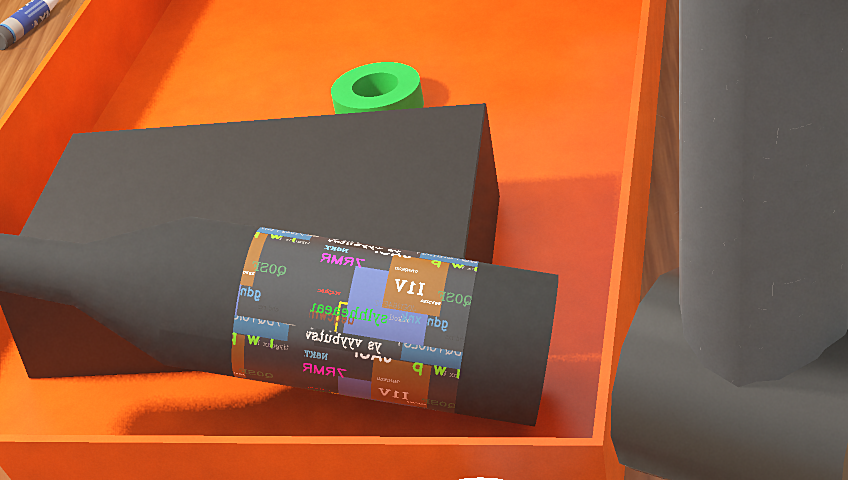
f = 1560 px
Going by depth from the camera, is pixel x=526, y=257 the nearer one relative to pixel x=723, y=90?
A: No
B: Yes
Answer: A
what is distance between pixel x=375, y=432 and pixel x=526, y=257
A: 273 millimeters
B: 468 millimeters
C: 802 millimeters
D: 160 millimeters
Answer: D
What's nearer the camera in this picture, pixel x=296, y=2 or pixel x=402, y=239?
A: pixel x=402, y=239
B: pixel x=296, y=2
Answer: A
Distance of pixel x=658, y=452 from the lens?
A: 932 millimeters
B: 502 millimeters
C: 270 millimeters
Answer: B
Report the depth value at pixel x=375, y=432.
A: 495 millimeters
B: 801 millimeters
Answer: B
